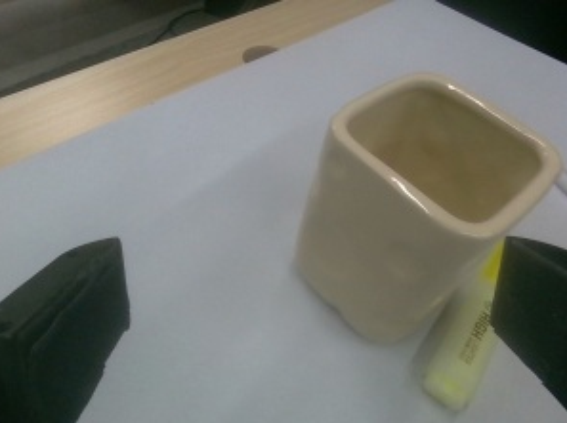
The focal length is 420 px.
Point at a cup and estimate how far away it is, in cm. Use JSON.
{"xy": [436, 172], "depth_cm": 22.8}
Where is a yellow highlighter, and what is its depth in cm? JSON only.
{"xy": [459, 362], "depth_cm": 21.2}
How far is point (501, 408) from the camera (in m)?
0.22
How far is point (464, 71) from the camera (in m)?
0.42
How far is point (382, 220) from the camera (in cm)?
16.4
